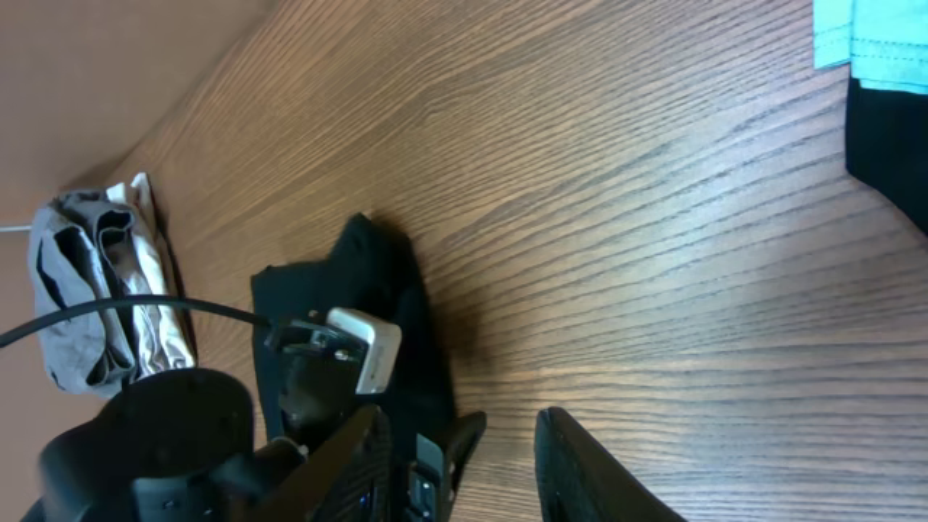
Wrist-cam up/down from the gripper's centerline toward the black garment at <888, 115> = up
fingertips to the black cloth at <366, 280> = 28.2 centimetres
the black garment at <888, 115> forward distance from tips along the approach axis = 13.7 centimetres
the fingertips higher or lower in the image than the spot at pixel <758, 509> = higher
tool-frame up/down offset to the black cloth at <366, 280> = down 9.6 centimetres
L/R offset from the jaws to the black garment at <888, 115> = right 18.3 centimetres
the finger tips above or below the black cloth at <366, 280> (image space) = below
